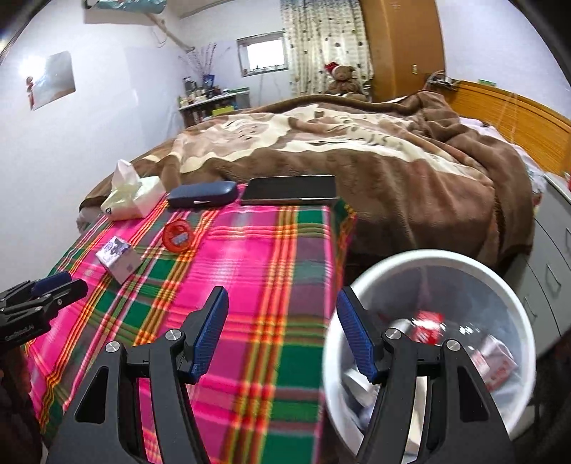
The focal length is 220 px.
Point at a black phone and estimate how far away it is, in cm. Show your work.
Location: (288, 189)
Opposite edges: (244, 190), (336, 189)
Size in pixels = √((336 − 244)² + (190 − 189)²) = 92 px
Actual size ≈ 15.5 cm
Depth = focal length × actual size ÷ size in pixels = 220 × 15.5 ÷ 92 = 37.1 cm
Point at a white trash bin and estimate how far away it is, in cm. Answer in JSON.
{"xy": [385, 287], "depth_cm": 21.8}
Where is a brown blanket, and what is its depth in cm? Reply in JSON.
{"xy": [423, 181], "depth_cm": 47.2}
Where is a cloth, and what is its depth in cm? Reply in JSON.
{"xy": [278, 260], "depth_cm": 25.2}
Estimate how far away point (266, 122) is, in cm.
111.2
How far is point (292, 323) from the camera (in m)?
0.187
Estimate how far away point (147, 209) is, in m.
0.394
